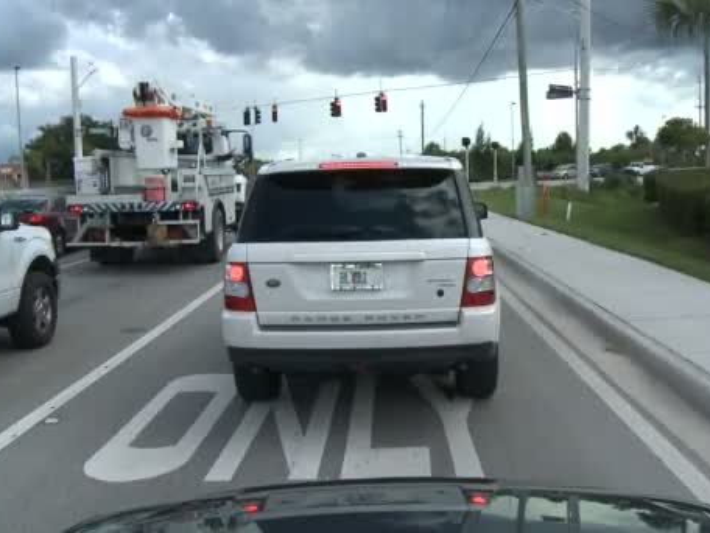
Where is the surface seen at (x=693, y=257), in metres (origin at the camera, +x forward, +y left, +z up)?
(16.42, -6.10, 0.15)

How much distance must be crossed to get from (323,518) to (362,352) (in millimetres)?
3495

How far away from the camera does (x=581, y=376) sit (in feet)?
25.8

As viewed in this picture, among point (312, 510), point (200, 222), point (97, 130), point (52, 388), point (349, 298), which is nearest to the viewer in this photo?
point (312, 510)

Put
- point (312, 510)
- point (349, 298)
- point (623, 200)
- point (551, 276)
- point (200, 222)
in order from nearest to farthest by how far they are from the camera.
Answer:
1. point (312, 510)
2. point (349, 298)
3. point (551, 276)
4. point (200, 222)
5. point (623, 200)

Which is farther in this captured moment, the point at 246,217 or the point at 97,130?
the point at 97,130

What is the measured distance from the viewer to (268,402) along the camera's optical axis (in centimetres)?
714

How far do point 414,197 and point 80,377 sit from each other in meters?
3.69

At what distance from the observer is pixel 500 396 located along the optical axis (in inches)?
284

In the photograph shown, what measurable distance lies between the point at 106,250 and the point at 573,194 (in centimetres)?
2561

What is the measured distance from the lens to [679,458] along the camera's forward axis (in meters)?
5.58

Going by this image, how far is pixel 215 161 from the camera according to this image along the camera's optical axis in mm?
20849

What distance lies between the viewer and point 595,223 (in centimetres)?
2572

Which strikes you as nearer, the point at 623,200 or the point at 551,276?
the point at 551,276

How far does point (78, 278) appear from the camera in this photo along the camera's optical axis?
16.6m

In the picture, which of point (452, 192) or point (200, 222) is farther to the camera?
point (200, 222)

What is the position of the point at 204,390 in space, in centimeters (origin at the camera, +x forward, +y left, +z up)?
(764, 124, -102)

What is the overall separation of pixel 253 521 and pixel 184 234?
14978 millimetres

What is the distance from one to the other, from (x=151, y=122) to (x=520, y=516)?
1665 centimetres

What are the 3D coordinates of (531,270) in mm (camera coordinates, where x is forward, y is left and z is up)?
(15102, -2912, -64)

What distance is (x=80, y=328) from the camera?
36.0ft

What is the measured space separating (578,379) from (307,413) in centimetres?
243

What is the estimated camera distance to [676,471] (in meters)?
5.34
